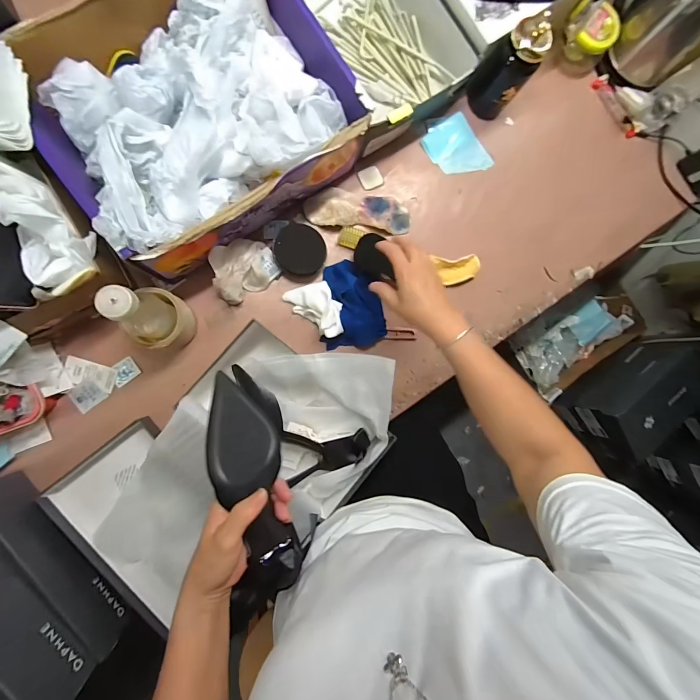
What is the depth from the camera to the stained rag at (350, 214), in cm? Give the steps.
Edges: (303, 204), (410, 216)
Actual size across the line of sight ≈ 19.7 cm
Size in pixels = √((410 − 303)² + (216 − 204)²) = 108 px
Focal length ≈ 330 px
Depth = focal length × actual size / size in pixels = 330 × 19.7 / 108 = 60.2 cm
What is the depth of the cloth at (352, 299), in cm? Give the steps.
Edges: (348, 259), (348, 346)
Actual size across the line of sight ≈ 15.7 cm
Size in pixels = 346 − 259 = 87 px
Depth = focal length × actual size / size in pixels = 330 × 15.7 / 87 = 59.6 cm
